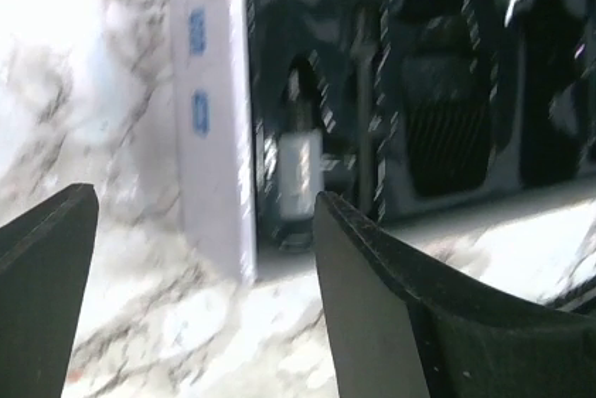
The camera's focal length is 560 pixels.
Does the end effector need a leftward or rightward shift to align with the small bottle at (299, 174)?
Should be right.

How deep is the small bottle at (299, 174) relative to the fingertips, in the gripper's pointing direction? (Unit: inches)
1.5 inches ahead.

